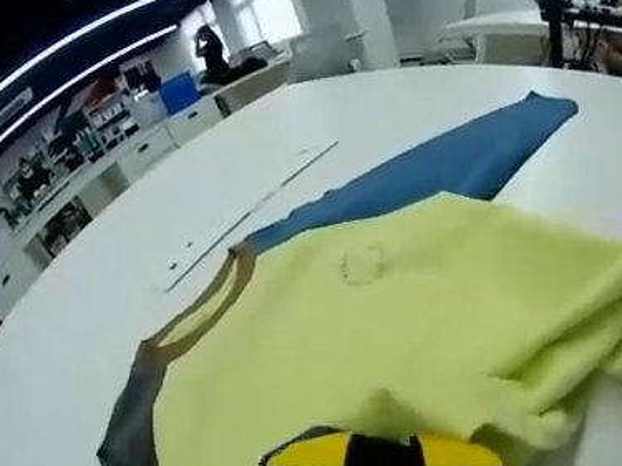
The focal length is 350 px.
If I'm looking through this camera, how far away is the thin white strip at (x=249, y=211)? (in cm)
~39.3 cm

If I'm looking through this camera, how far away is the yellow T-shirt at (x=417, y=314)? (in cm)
~18.7 cm

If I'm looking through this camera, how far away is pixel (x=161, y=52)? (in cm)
~604.1 cm

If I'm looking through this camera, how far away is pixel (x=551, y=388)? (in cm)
~9.9 cm

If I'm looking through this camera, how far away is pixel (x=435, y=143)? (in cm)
~36.5 cm

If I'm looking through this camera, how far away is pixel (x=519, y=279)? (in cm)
~16.1 cm

